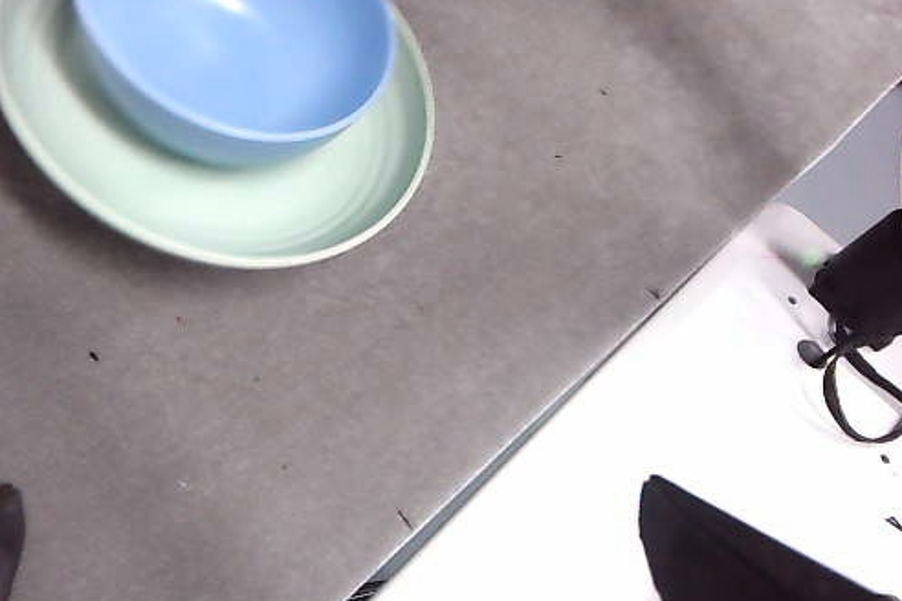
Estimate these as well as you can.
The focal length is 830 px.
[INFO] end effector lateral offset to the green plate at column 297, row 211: left 0.020 m
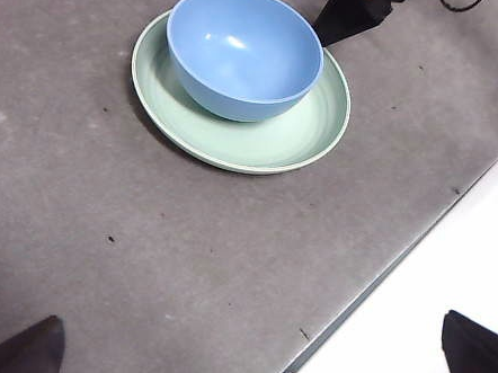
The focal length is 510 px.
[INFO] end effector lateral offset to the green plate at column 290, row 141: right 0.031 m
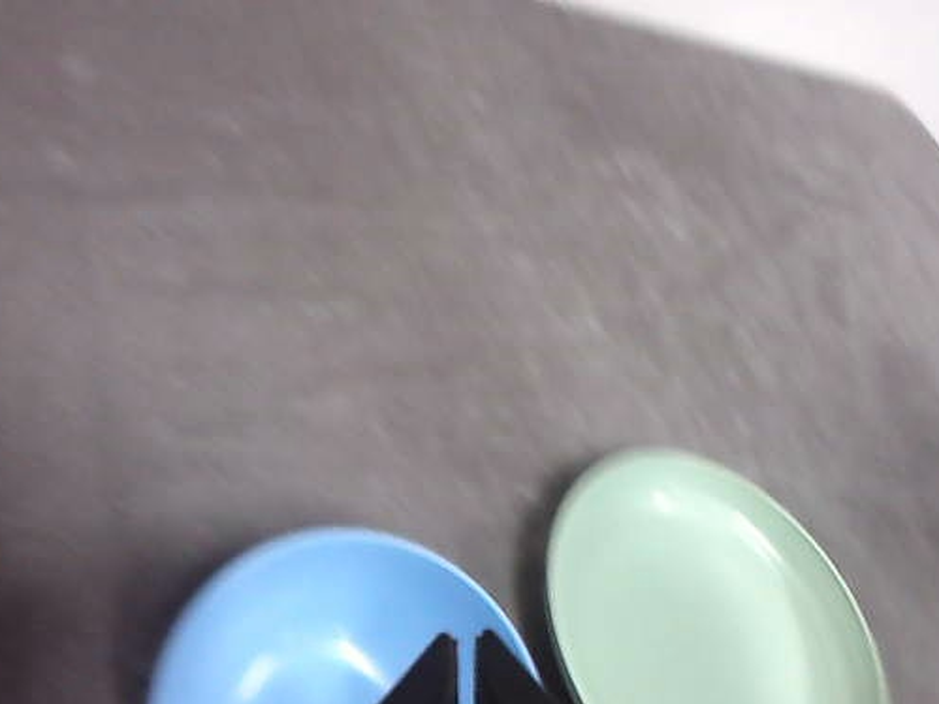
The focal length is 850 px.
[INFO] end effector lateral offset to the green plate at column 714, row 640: right 0.125 m
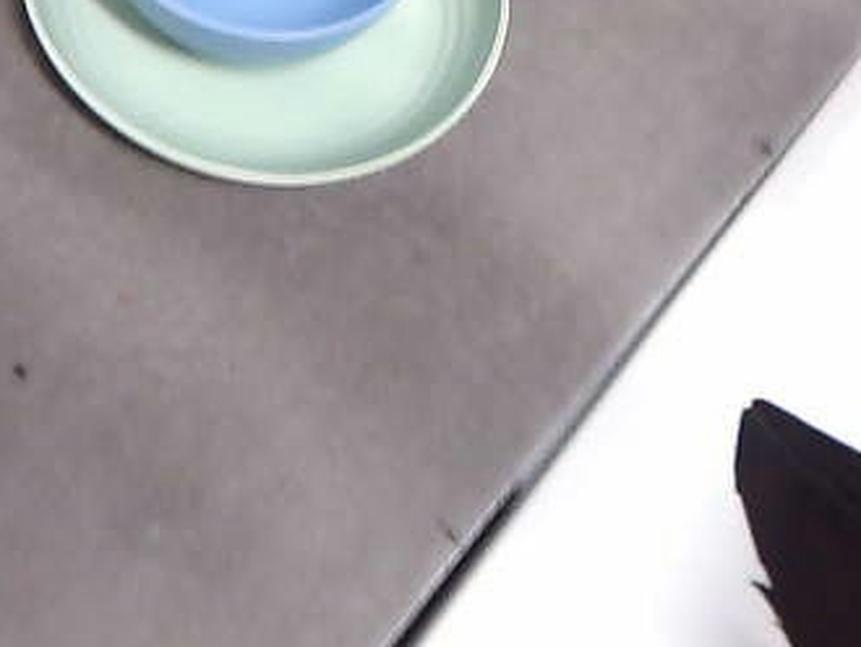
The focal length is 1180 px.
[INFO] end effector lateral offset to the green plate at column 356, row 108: right 0.020 m
